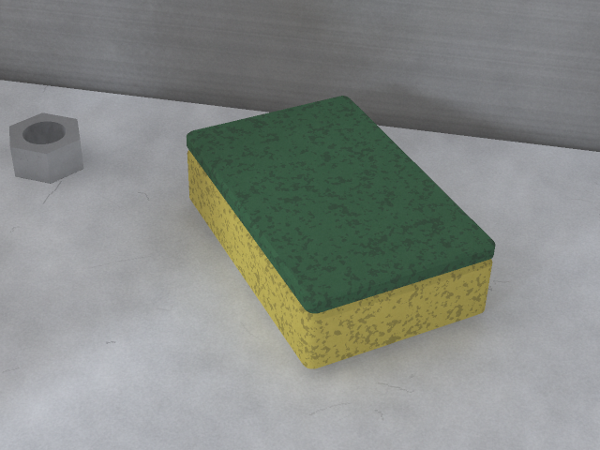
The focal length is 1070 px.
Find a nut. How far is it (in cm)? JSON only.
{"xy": [46, 147], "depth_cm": 39.5}
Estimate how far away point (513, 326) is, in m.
0.342
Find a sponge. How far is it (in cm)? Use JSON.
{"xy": [337, 229], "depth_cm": 33.3}
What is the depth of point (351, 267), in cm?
31.8
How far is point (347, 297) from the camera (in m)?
0.311
